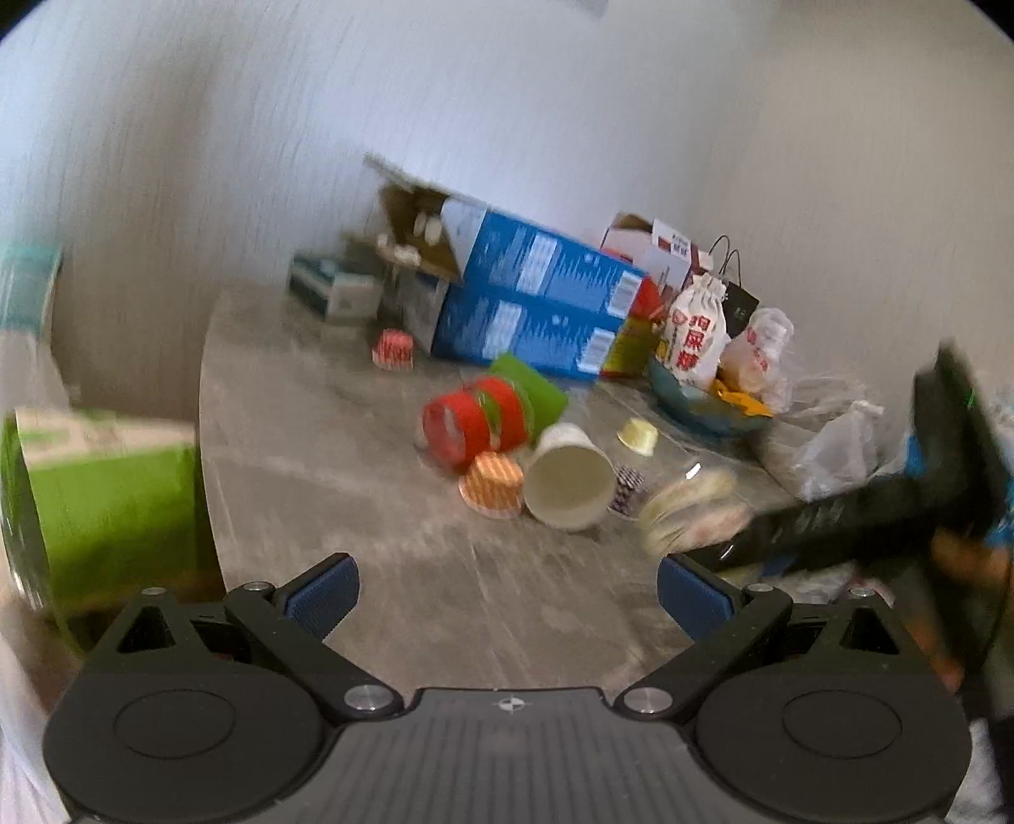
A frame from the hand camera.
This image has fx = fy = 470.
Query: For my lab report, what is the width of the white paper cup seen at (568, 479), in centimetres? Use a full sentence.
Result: The width across the white paper cup seen at (568, 479) works out to 7.1 centimetres.
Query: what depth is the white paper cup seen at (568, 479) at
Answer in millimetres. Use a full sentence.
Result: The white paper cup seen at (568, 479) is at a depth of 357 millimetres.
